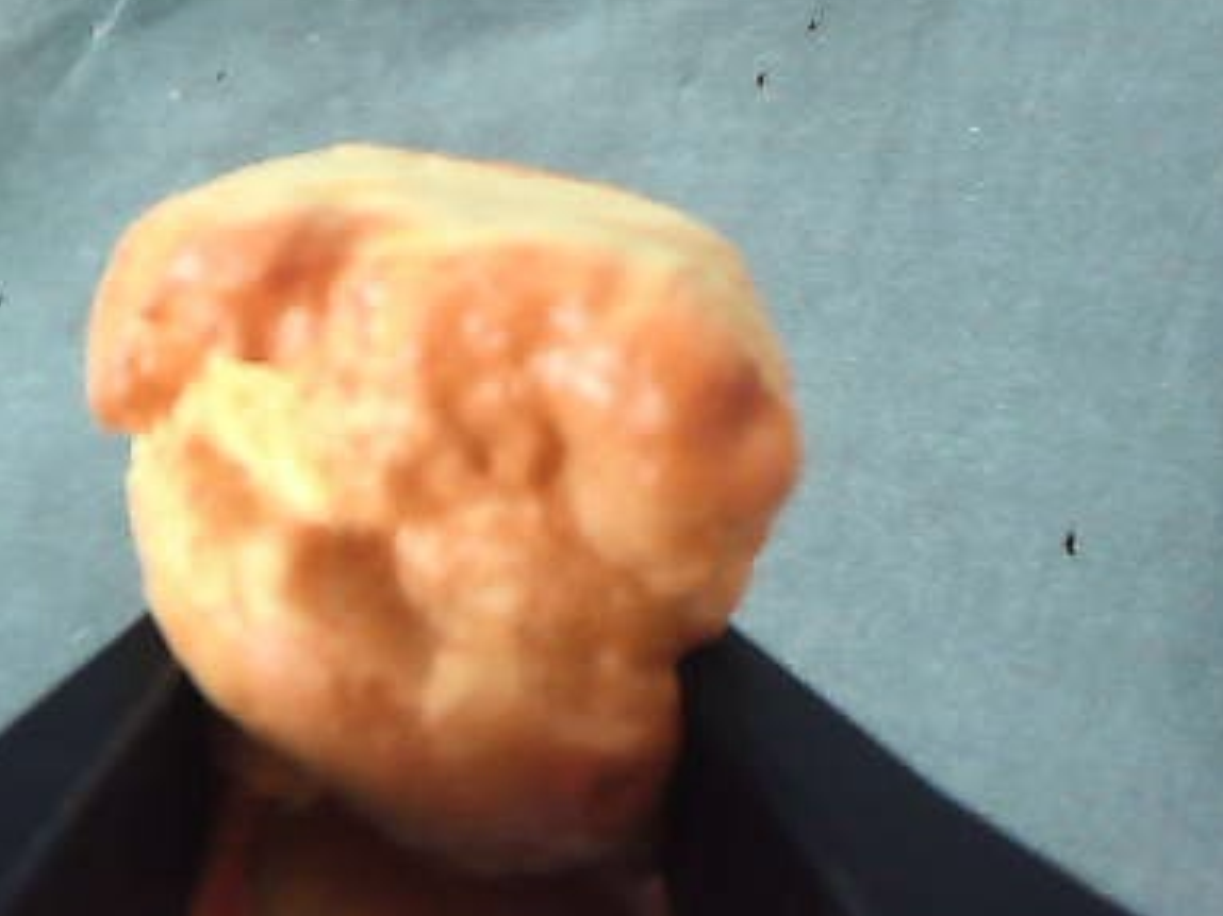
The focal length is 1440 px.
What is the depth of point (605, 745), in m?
0.090
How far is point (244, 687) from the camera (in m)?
0.090
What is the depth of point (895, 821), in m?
0.081
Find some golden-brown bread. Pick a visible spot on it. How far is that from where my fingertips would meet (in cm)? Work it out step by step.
Where the fingertips would meet: at (433, 621), depth ≈ 12.3 cm
Golden-brown bread: at (455, 410), depth ≈ 8.9 cm
Ahead = object depth - fingertip depth = 8.9 - 12.3 = -3.4 cm
Right of the fingertips ≈ 0.1 cm
Down from the fingertips ≈ -2.1 cm
Distance = √(ahead² + right² + down²) = √((-3.4)² + 0.1² + (-2.1)²) = 4.0 cm
